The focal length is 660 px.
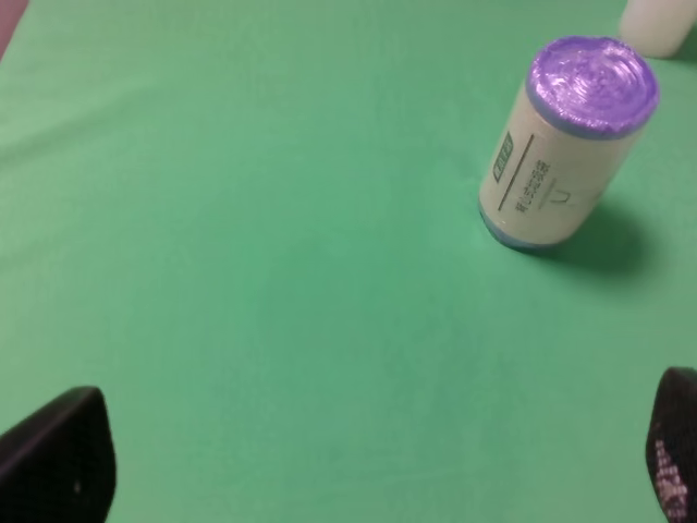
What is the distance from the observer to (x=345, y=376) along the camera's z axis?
36.5cm

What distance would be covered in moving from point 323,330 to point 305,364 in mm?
23

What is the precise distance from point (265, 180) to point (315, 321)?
106 millimetres

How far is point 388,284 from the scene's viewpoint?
15.57 inches

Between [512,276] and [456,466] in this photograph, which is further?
[512,276]

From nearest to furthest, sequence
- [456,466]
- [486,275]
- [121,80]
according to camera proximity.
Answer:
[456,466], [486,275], [121,80]

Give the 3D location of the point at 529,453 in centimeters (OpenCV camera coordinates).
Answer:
(9.6, 10.3, 35.0)

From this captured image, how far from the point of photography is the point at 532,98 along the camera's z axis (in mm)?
329

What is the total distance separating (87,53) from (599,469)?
425 millimetres

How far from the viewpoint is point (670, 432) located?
103 millimetres

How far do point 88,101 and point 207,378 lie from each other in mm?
219

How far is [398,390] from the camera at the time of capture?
14.28 inches

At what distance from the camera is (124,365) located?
36.1 centimetres

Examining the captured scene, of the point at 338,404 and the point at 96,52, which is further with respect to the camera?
the point at 96,52

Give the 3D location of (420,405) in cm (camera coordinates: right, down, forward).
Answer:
(4.0, 8.0, 35.9)

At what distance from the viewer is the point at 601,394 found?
368mm

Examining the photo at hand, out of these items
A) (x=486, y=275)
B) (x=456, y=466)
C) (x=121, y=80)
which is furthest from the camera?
(x=121, y=80)

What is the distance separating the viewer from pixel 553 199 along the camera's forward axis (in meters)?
0.36

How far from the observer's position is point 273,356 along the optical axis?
1.209 feet

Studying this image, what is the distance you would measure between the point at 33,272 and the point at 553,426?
0.30 meters

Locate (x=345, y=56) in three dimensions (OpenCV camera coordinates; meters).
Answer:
(-0.001, -0.148, 0.489)

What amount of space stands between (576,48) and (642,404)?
0.635ft
